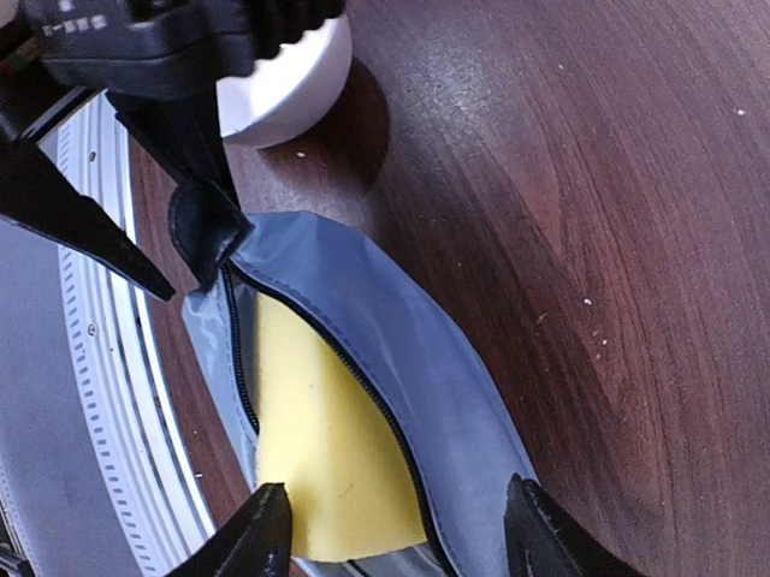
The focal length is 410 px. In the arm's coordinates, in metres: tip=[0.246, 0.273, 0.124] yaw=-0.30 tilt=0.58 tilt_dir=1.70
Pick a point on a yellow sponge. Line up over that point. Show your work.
Yellow sponge: at (327, 441)
Going straight down, the gripper lands at: (399, 501)
Offset right in the picture ≈ -0.018 m
Offset up in the picture ≈ 0.017 m
Picture right, in the arm's axes = (cos(yaw), sin(yaw)) = (cos(-0.30), sin(-0.30)) = (0.955, -0.296)
Picture up, in the arm's axes = (-sin(yaw), cos(yaw)) = (0.296, 0.955)
Move = offset right × picture right + offset up × picture up = -0.018 × (0.955, -0.296) + 0.017 × (0.296, 0.955) = (-0.012, 0.022) m
Target = tip + move = (0.246, 0.273) + (-0.012, 0.022) = (0.234, 0.295) m
Distance to move = √((-0.012)² + 0.022²) = 0.025 m
Lined up before moving (within 0.02 m)? 0.025 ≥ 0.02, so no
